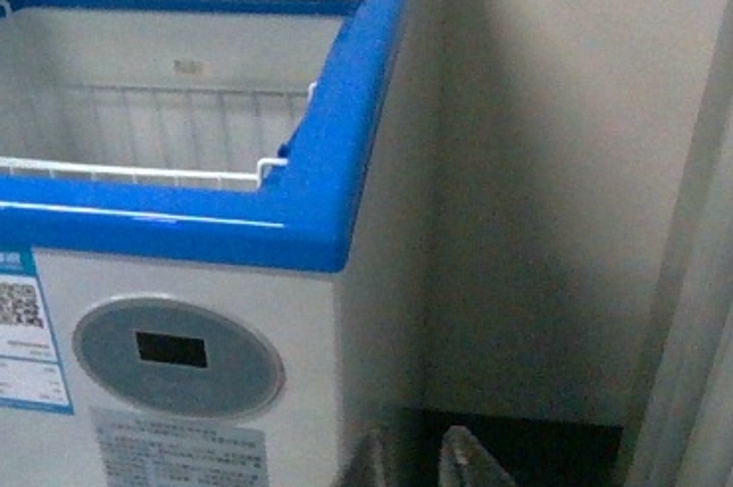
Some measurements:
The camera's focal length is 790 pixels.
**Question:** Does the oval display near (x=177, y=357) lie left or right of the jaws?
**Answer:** I'd say left.

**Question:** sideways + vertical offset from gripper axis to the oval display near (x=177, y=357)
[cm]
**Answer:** Shift 9.5 cm to the left and 17.0 cm down.

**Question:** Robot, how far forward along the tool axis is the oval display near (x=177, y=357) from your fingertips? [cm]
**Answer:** 25.6 cm in the pointing direction.

